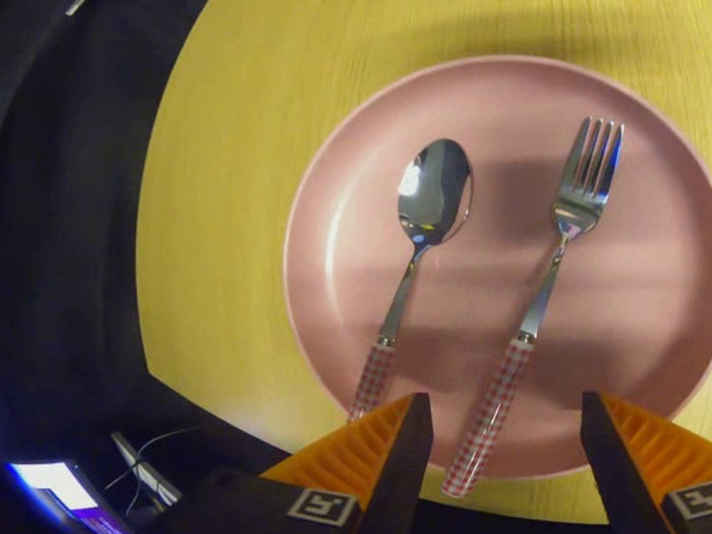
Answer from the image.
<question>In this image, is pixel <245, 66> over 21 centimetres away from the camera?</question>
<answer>Yes</answer>
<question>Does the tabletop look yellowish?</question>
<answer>Yes, the tabletop looks yellowish.</answer>
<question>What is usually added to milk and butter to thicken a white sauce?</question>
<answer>Flour</answer>
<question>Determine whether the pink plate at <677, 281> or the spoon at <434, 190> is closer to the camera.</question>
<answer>The pink plate, I think.</answer>
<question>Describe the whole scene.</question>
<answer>A pink plate sits on a yellowish wooden table, holding a metal spoon and a metal fork with red and white checked handles. Two black and orange gripper fingers reach in from the bottom edge. The area beyond the table is dark, with a bright screen glowing in the lower left corner.</answer>
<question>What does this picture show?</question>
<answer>It shows a spoon and a fork lying on a pink plate, seen from above with gripper fingers at the bottom.</answer>
